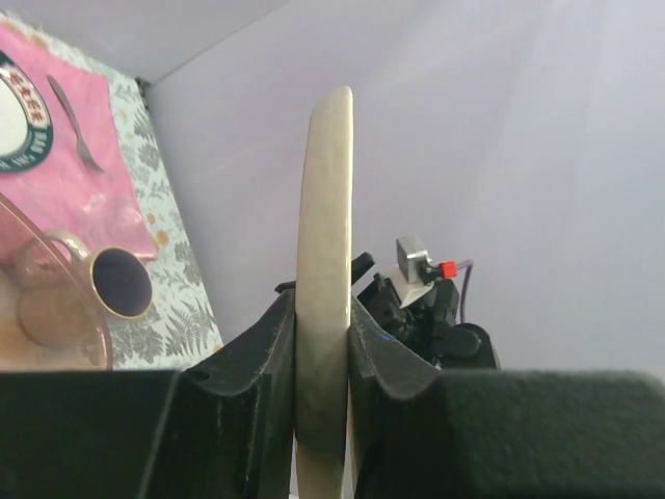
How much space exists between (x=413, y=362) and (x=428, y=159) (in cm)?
66.4

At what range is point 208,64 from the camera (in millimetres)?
835

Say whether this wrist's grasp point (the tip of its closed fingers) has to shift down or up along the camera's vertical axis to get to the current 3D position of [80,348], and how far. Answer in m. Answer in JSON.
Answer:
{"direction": "down", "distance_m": 0.100}

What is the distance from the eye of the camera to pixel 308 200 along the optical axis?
118mm

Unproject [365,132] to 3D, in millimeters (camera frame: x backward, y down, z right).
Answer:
(-737, -218, 74)

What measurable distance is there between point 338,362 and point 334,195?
0.046 meters

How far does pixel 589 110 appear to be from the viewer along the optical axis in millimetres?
628

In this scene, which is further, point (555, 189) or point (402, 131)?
point (402, 131)

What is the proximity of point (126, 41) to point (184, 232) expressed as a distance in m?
0.362

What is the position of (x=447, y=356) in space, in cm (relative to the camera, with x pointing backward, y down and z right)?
(-45.7, 11.5, 13.8)

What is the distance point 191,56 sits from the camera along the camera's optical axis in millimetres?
838

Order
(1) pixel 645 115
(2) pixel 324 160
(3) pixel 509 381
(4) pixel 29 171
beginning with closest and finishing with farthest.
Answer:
(3) pixel 509 381
(2) pixel 324 160
(4) pixel 29 171
(1) pixel 645 115

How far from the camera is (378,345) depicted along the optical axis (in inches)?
3.71

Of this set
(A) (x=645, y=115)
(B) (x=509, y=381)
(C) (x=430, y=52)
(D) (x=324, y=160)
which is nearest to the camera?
(B) (x=509, y=381)

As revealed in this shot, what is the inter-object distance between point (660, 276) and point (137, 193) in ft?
2.762

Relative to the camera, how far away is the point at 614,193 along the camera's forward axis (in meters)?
0.616

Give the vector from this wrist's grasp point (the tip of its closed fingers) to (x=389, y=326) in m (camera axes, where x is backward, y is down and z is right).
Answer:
(-0.274, 0.058, 0.069)

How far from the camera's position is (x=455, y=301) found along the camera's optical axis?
531 mm

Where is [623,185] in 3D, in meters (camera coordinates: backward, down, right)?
(-0.613, -0.103, 0.456)

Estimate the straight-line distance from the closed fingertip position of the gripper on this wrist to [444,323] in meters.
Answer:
0.379

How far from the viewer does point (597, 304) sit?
0.620 metres

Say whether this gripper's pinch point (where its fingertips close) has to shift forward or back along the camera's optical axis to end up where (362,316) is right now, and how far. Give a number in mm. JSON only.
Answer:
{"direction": "back", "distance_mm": 33}

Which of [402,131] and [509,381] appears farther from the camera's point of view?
[402,131]

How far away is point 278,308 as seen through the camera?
124 millimetres

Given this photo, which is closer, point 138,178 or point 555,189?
point 555,189

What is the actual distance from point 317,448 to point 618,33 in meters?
0.790

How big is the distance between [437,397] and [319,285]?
0.078 meters
